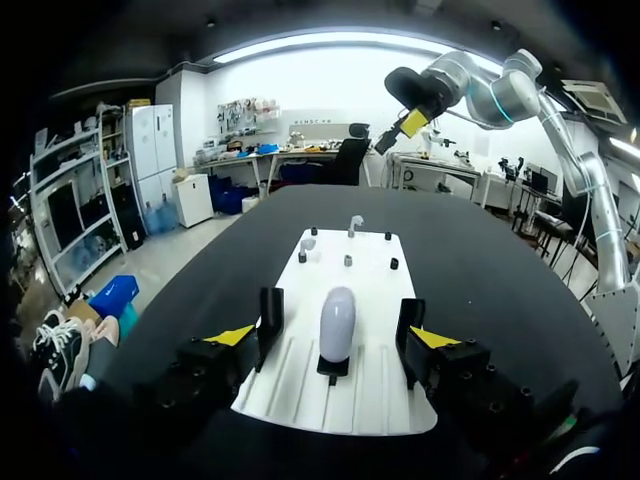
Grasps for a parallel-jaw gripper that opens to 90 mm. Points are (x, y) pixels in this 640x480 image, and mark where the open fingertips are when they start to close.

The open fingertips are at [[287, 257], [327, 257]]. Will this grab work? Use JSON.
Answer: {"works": true}

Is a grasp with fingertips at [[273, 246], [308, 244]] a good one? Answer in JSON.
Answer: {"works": false, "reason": "misses"}

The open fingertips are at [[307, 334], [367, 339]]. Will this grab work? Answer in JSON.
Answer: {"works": true}

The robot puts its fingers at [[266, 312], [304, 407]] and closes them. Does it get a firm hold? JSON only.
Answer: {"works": false, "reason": "misses"}

